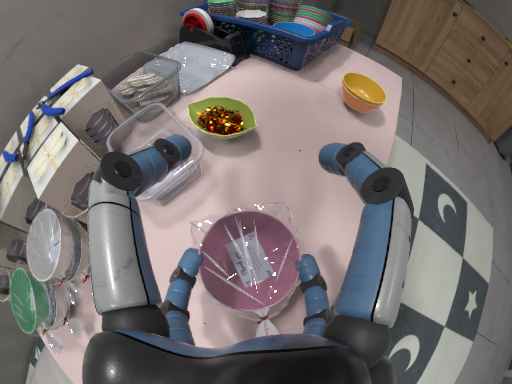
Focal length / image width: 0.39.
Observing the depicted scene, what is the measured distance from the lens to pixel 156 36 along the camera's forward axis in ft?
1.209

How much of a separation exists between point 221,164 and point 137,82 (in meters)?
0.245

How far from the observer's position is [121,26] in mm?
268

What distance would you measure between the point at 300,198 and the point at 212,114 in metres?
0.165

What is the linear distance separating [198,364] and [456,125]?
1.725 metres

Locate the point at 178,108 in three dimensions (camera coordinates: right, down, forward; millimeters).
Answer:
(-130, -140, 297)

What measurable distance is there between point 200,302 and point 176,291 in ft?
0.267

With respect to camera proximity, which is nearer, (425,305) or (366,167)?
(366,167)

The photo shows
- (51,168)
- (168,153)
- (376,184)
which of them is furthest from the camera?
(51,168)

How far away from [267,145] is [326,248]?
155 millimetres

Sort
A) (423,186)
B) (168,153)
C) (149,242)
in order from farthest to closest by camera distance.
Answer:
(423,186)
(149,242)
(168,153)

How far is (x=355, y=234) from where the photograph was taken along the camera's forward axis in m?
0.224

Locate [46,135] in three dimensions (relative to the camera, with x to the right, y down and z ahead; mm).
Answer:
(-256, -69, 140)

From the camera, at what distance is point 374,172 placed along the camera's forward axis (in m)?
0.067

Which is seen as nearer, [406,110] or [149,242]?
[149,242]

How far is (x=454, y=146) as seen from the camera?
751mm

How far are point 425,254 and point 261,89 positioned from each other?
74.3cm

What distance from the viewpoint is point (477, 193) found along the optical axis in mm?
632

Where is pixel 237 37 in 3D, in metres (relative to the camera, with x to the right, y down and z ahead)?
(-0.037, -0.308, 0.315)

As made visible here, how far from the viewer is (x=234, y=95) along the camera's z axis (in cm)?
31.2

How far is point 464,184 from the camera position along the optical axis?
648mm

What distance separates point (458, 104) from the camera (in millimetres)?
913

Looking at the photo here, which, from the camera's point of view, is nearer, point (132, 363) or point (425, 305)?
point (132, 363)
